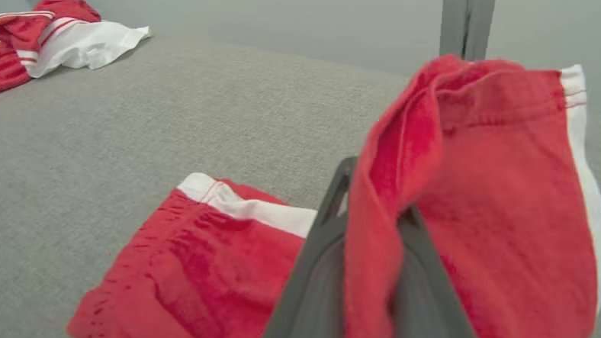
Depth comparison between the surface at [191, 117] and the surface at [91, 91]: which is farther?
the surface at [91, 91]
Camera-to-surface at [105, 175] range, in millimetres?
about 296 mm
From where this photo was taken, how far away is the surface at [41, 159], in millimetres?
about 325 mm
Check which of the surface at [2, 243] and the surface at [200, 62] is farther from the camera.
the surface at [200, 62]
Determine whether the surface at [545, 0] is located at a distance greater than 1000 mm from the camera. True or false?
false
